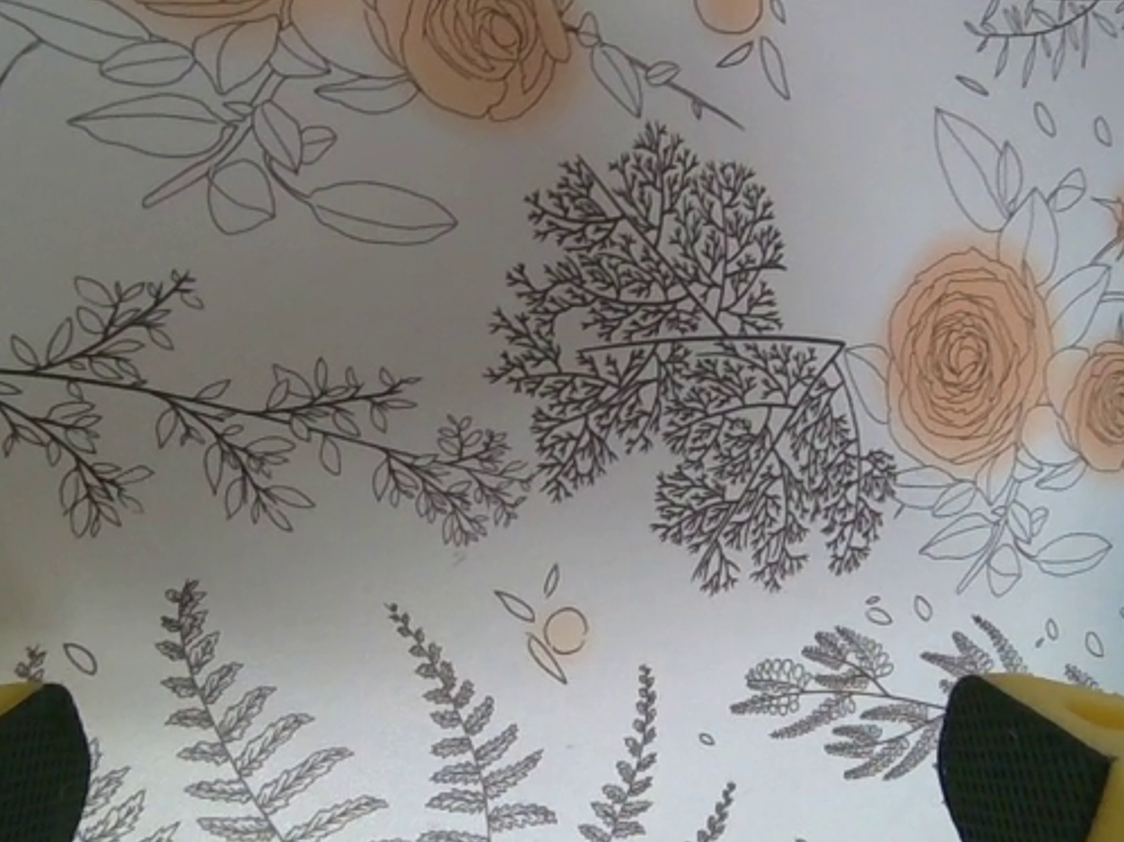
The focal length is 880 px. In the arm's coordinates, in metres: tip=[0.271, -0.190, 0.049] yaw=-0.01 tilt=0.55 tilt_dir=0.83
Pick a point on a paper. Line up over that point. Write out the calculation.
Paper: at (542, 330)
Where the gripper would land: (414, 626)
Offset right in the image ≈ 0.021 m
Offset up in the image ≈ 0.043 m
Image right, in the arm's axes = (cos(yaw), sin(yaw)) = (cos(-0.01), sin(-0.01)) = (1.000, -0.010)
Image up, in the arm's axes = (-sin(yaw), cos(yaw)) = (0.010, 1.000)
Move = offset right · image right + offset up · image up = 0.021 · (1.000, -0.010) + 0.043 · (0.010, 1.000) = (0.021, 0.043) m
Goal = tip + move = (0.271, -0.190) + (0.021, 0.043) = (0.292, -0.147) m
Distance to move = √(0.021² + 0.043²) = 0.048 m
Already lined up (within 0.02 m)? 0.048 ≥ 0.02, so no
